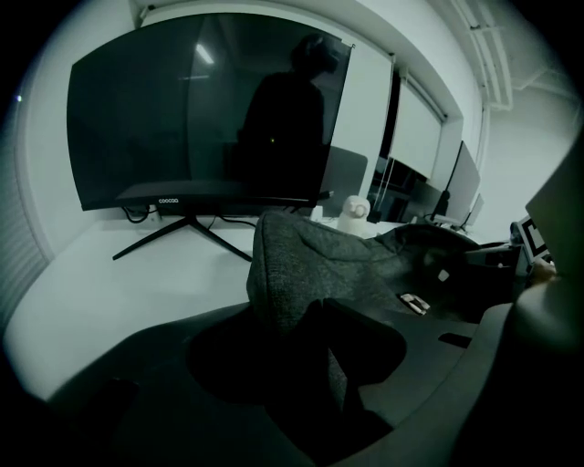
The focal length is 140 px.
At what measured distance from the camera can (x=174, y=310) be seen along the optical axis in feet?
0.482

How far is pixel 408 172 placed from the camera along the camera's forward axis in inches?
30.89

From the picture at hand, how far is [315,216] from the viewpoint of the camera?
46.1cm

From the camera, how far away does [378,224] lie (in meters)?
0.516

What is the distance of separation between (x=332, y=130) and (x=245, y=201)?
21.4cm

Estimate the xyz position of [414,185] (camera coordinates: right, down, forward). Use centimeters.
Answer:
(57.2, -22.7, 51.2)

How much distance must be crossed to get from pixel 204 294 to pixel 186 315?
0.141ft

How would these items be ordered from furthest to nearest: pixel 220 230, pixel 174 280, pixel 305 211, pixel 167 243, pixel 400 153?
pixel 400 153
pixel 305 211
pixel 220 230
pixel 167 243
pixel 174 280

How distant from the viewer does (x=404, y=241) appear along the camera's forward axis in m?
0.273

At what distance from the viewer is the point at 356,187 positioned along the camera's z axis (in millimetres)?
449

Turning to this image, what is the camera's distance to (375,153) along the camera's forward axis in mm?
601

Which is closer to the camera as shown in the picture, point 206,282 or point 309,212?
point 206,282

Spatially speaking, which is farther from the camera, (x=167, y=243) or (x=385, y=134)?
(x=385, y=134)

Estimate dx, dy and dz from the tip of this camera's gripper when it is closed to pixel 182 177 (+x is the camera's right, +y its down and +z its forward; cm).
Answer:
(-20.3, -15.2, 8.5)

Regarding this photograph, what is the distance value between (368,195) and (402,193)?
336 mm

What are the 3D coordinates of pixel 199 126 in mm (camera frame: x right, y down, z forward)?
(-148, -168, 159)

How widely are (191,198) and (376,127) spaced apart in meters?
0.825

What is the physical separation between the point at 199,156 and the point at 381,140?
2.673 feet

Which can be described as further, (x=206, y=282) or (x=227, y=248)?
(x=227, y=248)

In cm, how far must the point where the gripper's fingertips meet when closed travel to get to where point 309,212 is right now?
37.0

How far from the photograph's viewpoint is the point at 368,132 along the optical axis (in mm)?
535

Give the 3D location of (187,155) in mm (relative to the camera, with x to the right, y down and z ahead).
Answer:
(-177, -130, 178)

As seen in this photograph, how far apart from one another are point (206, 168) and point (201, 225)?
0.526ft

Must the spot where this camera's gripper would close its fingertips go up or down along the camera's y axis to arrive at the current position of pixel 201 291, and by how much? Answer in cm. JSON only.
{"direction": "down", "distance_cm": 4.0}

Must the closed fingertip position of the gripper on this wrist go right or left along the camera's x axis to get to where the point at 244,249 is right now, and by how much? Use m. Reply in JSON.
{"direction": "left", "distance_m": 0.119}

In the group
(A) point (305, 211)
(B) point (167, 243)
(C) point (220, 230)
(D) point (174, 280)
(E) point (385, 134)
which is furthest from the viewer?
(E) point (385, 134)

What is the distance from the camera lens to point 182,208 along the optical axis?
0.306 meters
